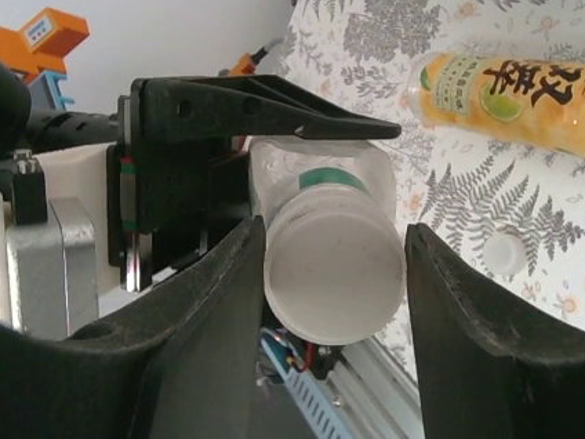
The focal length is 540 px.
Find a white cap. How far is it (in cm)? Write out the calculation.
Location: (504, 256)
Edge pixels: (504, 232), (504, 276)
Size in pixels = 276 - 232 = 44 px
Real size: about 3.4 cm
Depth = focal length * real size / size in pixels = 540 * 3.4 / 44 = 41.7 cm
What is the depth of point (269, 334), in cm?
66.2
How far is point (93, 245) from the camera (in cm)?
16.2
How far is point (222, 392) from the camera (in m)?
0.085
